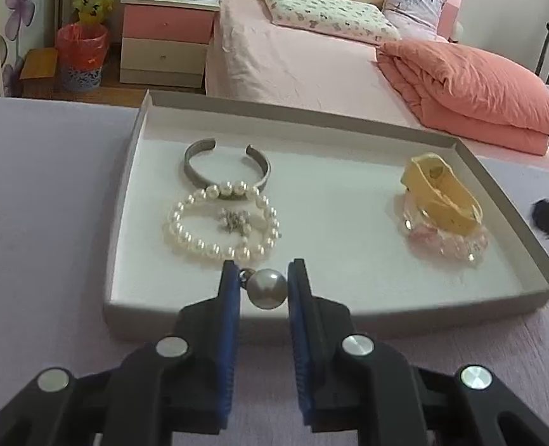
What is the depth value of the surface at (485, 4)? 2.11 meters
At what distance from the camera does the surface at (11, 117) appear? 0.28 meters
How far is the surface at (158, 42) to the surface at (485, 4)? 2.20 meters
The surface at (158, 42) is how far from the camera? 1.65 meters
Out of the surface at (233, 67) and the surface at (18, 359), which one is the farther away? The surface at (233, 67)
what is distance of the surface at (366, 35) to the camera 1.65 meters
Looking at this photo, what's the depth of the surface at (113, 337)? 0.18 meters
